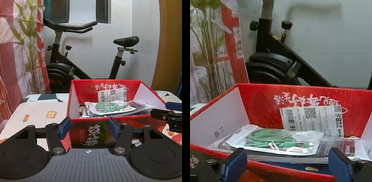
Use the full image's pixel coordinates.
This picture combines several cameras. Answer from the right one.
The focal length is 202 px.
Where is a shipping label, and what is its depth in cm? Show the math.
Position in the image: (310, 118)
Endpoints: (282, 123), (342, 120)
Apparent size = sqrt((342 - 282)**2 + (123 - 120)**2) = 60 px
True size ~ 12.6 cm
Distance = focal length * true size / apparent size = 202 * 12.6 / 60 = 42.4 cm
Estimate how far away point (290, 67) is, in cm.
94.8
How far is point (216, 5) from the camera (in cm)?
69.0
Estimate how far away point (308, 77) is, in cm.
96.1
